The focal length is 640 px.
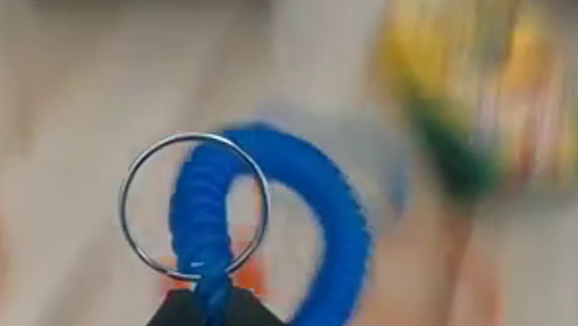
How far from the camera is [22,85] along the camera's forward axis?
266mm

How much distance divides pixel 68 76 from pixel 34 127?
3.2 centimetres

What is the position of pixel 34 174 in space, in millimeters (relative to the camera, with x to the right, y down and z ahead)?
(-102, 4, 244)

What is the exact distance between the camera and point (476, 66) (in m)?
0.32

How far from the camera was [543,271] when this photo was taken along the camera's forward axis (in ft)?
0.98

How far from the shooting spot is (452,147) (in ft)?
0.96

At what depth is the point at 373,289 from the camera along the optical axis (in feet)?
0.87

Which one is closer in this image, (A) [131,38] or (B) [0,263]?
(B) [0,263]

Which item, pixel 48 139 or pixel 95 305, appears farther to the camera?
pixel 48 139

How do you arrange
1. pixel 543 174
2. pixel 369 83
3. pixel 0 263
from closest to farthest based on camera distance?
pixel 0 263, pixel 543 174, pixel 369 83

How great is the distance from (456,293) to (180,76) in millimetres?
152

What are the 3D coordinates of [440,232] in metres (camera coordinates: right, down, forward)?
(0.063, 0.030, 0.292)

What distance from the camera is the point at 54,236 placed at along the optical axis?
0.23m

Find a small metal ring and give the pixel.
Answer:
[194,206]

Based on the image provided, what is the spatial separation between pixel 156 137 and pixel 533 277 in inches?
6.74

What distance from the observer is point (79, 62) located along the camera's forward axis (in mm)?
282

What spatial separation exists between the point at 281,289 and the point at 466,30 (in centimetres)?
16.1

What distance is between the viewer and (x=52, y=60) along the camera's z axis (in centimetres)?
27.8
